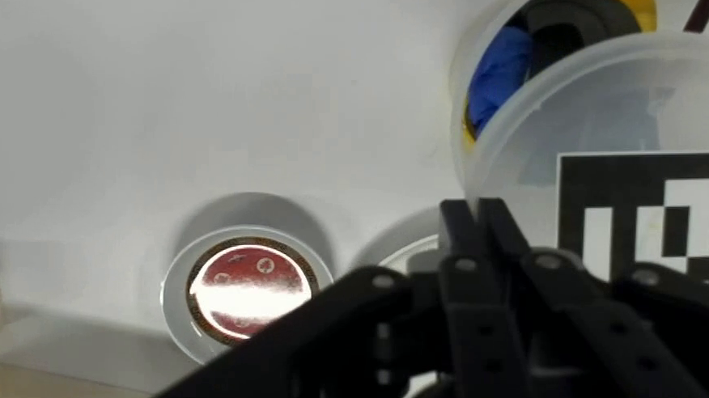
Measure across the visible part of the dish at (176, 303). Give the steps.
Physical size ≈ 7.9 cm
Opposite edges: (167, 323), (298, 239)
Apparent size = sqrt((298 - 167)^2 + (323 - 239)^2) = 156 px
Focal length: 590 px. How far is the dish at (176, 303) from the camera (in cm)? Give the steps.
Distance from the camera = focal length * physical size / apparent size = 590 * 7.9 / 156 = 29.9 cm
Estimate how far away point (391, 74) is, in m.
0.28
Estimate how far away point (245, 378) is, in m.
0.09
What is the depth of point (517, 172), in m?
0.18
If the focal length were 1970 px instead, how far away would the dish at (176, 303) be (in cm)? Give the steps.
Distance from the camera = focal length * physical size / apparent size = 1970 * 7.9 / 156 = 99.8 cm
